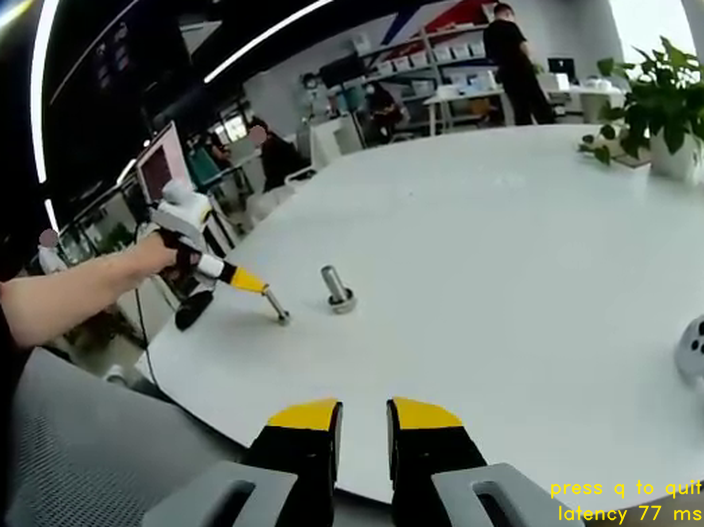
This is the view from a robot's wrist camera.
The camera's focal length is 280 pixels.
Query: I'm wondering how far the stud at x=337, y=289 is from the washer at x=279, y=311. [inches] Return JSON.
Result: {"result_in": 4.0}
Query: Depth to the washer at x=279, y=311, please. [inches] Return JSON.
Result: {"result_in": 16.1}
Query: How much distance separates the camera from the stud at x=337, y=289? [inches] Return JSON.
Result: {"result_in": 14.8}
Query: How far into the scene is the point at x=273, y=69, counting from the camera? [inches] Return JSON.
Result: {"result_in": 183.4}
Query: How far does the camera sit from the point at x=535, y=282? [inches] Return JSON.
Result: {"result_in": 11.8}
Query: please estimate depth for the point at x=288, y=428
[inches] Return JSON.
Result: {"result_in": 3.2}
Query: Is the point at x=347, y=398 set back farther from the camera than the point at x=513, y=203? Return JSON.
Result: {"result": false}
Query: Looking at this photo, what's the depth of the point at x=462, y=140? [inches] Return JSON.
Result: {"result_in": 36.3}
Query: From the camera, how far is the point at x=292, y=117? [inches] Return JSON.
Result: {"result_in": 200.8}
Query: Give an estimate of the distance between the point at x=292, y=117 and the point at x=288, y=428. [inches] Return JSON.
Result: {"result_in": 234.9}
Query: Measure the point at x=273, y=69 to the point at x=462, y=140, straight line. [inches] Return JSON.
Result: {"result_in": 217.4}
